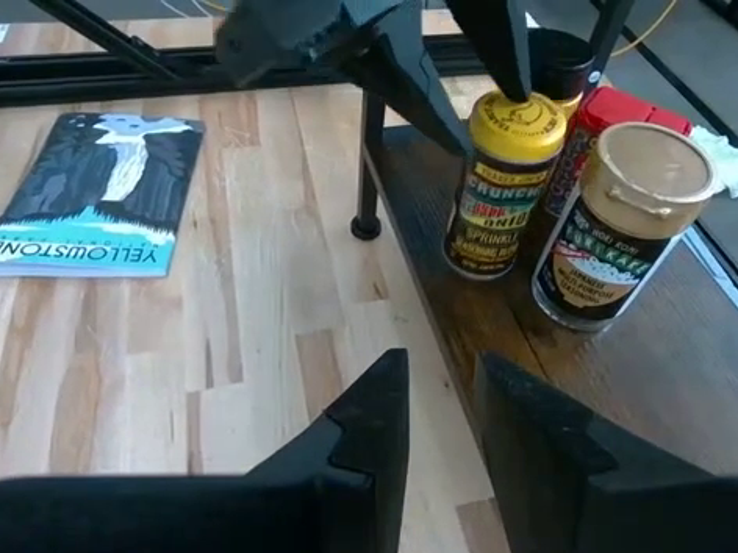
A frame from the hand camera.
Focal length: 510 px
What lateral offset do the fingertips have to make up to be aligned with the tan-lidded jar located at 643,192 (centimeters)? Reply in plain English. With respect to the gripper tips, the lateral displacement of the tan-lidded jar located at 643,192 is 10.0 cm to the right.
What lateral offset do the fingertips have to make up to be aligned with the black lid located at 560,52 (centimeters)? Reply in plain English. With respect to the gripper tips, the lateral displacement of the black lid located at 560,52 is 8.3 cm to the right.
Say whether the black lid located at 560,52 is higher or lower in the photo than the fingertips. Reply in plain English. The black lid located at 560,52 is higher in the photo.
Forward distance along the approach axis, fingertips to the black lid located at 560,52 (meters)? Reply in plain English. Along the tool axis, the black lid located at 560,52 sits beyond the tool tip by 0.229 m.
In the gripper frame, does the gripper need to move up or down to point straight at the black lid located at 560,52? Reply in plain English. In the gripper frame, pointing straight at the black lid located at 560,52 requires the gripper to move up.
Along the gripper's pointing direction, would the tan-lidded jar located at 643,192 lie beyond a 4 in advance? yes
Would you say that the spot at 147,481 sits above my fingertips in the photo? No.
